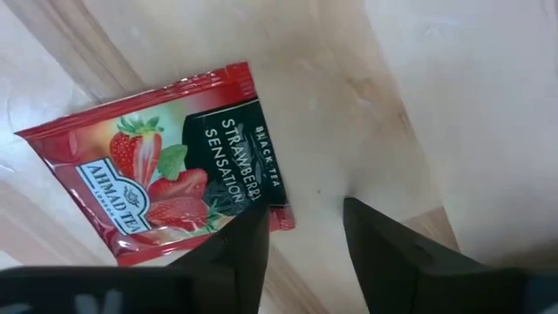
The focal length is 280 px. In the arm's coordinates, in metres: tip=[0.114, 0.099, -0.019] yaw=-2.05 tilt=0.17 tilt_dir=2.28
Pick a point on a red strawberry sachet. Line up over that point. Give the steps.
Red strawberry sachet: at (166, 188)
Where the gripper would land: (308, 207)
Offset right in the image ≈ -0.052 m
Offset up in the image ≈ 0.010 m
Image right, in the arm's axes = (cos(yaw), sin(yaw)) = (cos(-2.05), sin(-2.05)) = (-0.461, -0.887)
Image up, in the arm's axes = (-sin(yaw), cos(yaw)) = (0.887, -0.461)
Move = offset right * image right + offset up * image up = -0.052 * (-0.461, -0.887) + 0.010 * (0.887, -0.461) = (0.033, 0.042) m
Target = tip + move = (0.114, 0.099) + (0.033, 0.042) = (0.147, 0.141) m
Distance to move = sqrt(0.033^2 + 0.042^2) = 0.053 m
Lined up already (within 0.02 m)? 0.053 >= 0.02, so no
